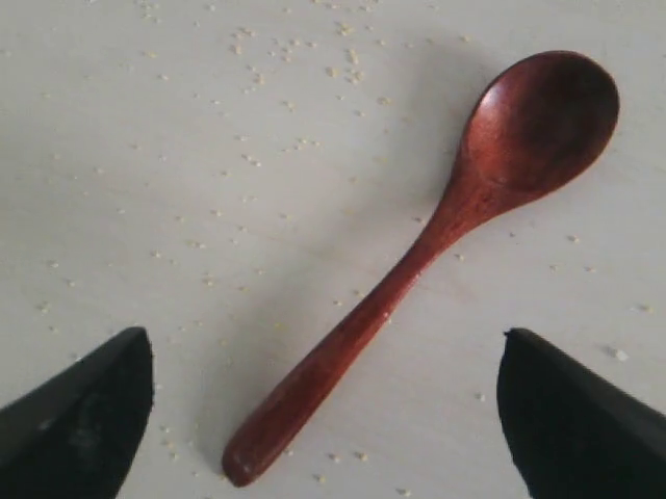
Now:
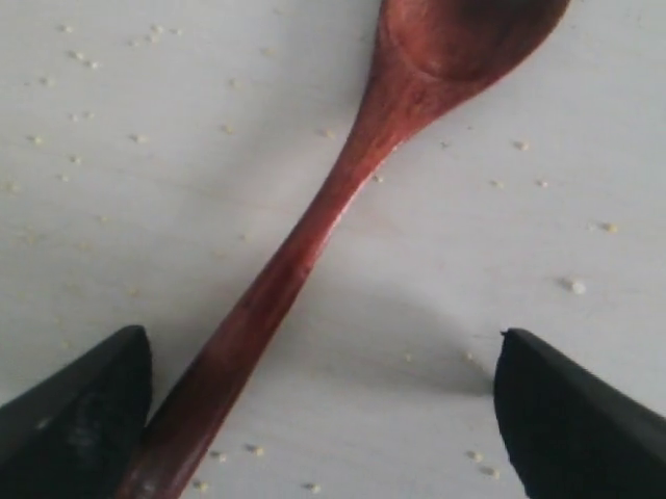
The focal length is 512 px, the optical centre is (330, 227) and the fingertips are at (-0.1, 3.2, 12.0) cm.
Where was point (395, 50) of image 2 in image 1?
[471, 162]
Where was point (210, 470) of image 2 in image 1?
[325, 466]
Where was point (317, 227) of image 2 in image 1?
[400, 281]
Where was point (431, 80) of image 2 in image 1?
[496, 186]
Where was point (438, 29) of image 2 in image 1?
[504, 151]
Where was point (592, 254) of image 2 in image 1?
[632, 329]
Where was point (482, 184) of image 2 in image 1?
[541, 267]
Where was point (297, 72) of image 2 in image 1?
[397, 174]
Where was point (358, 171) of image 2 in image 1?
[435, 245]
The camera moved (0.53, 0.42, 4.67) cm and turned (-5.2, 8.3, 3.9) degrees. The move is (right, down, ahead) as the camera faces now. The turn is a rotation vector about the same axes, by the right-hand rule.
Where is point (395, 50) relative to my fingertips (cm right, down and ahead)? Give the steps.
Match in image 1: (471, 162)
Lens distortion: small
With the camera's turn undone = (471, 162) rotated by (5.2, -8.3, -3.9) degrees = (389, 110)
Shift in y = 110 − 50 = 60 px
Pixels from centre = 110 − 227 = -117 px
Depth = (focal length × move down − pixels from centre × move ahead) / shift = (512 × 0.42 − (-117) × 4.67) / 60 = (215.04 − (-546.39)) / 60 = 761.43 / 60 = 12.7 cm
Right of the camera = (x − centre x) × depth / focal length = (395 − 330) × 12.7 / 512 = 1.6 cm
Down from the camera = (y − centre y) × depth / focal length = (50 − 227) × 12.7 / 512 = -4.4 cm
From the fingertips = (right, down, depth) − fingertips = (1.6, -4.4, 12.7) − (-0.1, 3.2, 12.0) = (1.7, -7.6, 0.7) cm
Between the fingers? no
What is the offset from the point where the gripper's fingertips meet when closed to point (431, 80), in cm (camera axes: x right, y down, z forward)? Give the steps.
Match in image 1: (496, 186)
Lens distortion: small
With the camera's turn undone = (496, 186) rotated by (5.2, -8.3, -3.9) degrees = (414, 132)
Shift in y = 132 − 80 = 52 px
Pixels from centre = 132 − 227 = -95 px
Depth = (focal length × move down − pixels from centre × move ahead) / shift = (512 × 0.42 − (-95) × 4.67) / 52 = (215.04 − (-443.65)) / 52 = 658.69 / 52 = 12.7 cm
Right of the camera = (x − centre x) × depth / focal length = (431 − 330) × 12.7 / 512 = 2.5 cm
Down from the camera = (y − centre y) × depth / focal length = (80 − 227) × 12.7 / 512 = -3.6 cm
From the fingertips = (right, down, depth) − fingertips = (2.5, -3.6, 12.7) − (-0.1, 3.2, 12.0) = (2.6, -6.8, 0.7) cm
Between the fingers? no
